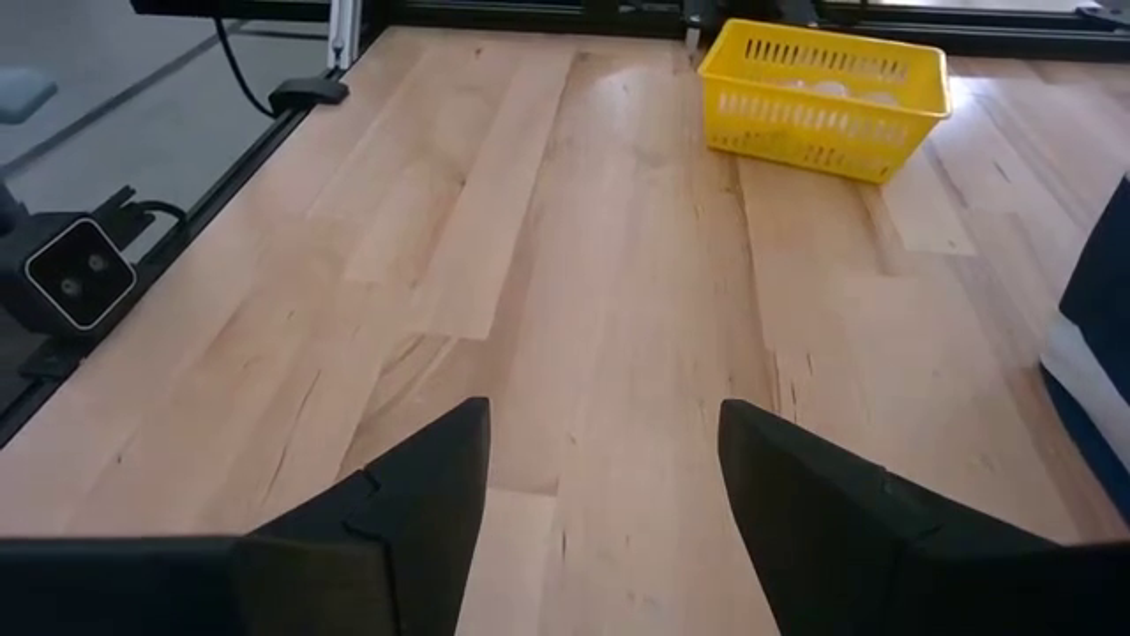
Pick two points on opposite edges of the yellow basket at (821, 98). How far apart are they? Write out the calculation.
Real size ≈ 14.4 cm
Edges: (701, 81), (938, 121)
Size in pixels = √((938 - 701)² + (121 - 81)²) = 240 px
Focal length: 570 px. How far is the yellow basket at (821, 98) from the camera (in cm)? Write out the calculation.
Depth = focal length · real size / size in pixels = 570 · 14.4 / 240 = 34.2 cm
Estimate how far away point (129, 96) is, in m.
2.076
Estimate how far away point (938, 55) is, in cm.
38.9
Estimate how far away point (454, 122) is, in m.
0.440
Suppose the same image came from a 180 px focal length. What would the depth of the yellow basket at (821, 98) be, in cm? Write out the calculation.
Depth = focal length · real size / size in pixels = 180 · 14.4 / 240 = 10.8 cm
